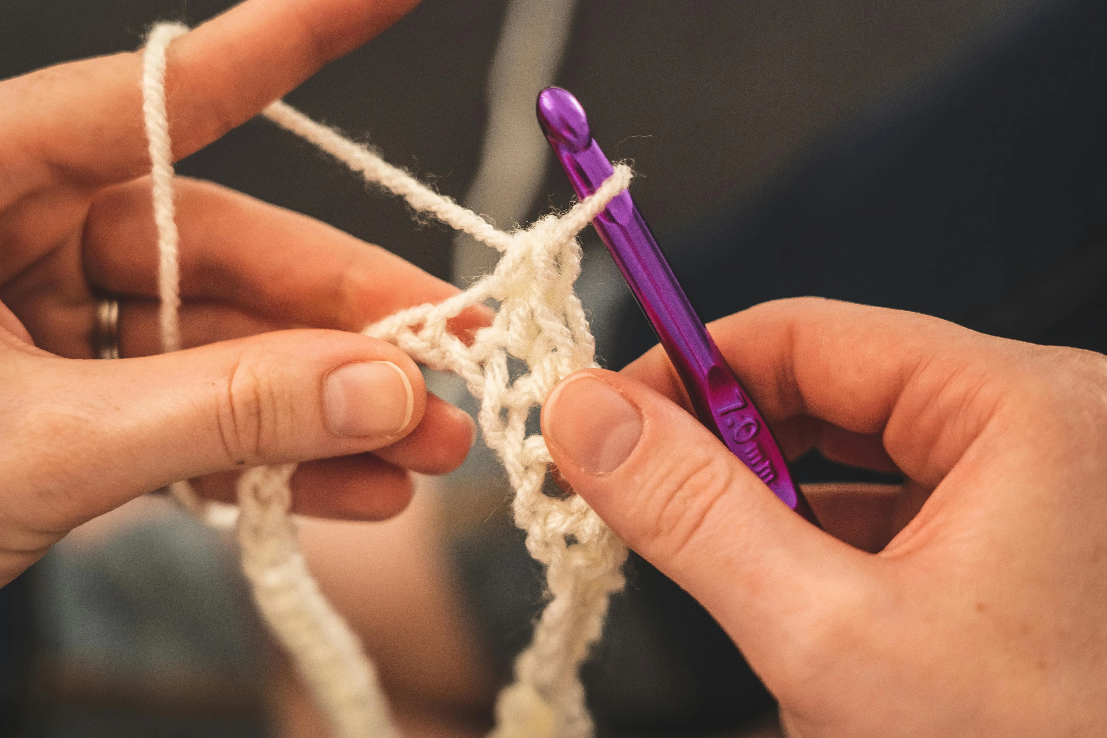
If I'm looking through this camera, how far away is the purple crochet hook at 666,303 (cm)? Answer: 11.7 centimetres
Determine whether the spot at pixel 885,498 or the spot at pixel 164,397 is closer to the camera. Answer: The spot at pixel 164,397
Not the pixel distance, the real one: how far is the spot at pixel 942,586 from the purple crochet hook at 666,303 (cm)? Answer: 5.3 centimetres
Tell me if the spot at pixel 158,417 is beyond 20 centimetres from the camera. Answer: No
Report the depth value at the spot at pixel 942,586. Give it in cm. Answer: 10.1 centimetres
